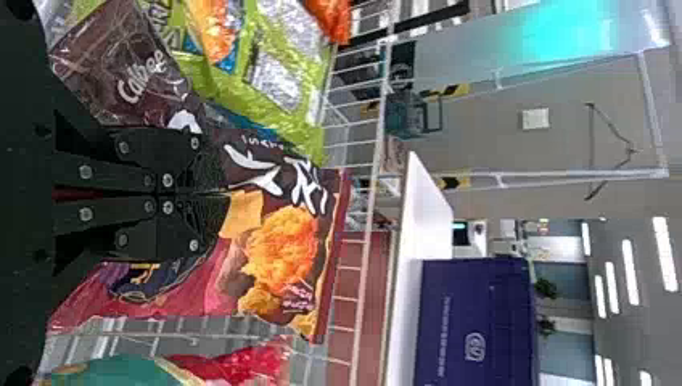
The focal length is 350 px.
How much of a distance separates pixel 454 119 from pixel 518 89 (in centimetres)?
37.9

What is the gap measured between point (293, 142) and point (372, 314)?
1301 mm

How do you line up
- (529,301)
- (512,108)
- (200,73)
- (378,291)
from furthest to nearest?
(512,108)
(378,291)
(529,301)
(200,73)

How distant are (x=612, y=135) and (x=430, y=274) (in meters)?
1.251

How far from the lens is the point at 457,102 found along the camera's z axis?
2.139 metres

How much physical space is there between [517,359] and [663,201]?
4.905 ft

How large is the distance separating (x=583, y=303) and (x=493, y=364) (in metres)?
8.248

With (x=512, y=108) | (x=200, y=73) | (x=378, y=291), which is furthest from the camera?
(x=512, y=108)

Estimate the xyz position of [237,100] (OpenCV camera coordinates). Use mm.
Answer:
(-81, -71, 265)

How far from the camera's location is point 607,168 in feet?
5.287

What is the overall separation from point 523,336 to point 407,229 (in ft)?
1.358

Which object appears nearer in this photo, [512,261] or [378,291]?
[512,261]

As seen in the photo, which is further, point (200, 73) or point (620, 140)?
point (620, 140)

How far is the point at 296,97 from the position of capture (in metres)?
0.315

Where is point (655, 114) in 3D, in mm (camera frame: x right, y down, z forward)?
(1390, -349, 1542)

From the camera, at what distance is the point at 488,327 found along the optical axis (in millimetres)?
946

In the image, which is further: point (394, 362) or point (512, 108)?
point (512, 108)

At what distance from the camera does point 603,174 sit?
4.132 ft

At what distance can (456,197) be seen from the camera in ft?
6.880

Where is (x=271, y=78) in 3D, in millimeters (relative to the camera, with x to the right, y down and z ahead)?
(-60, -95, 287)

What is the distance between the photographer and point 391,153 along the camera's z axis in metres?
1.734

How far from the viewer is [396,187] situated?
5.853ft

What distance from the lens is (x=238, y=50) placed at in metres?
0.259
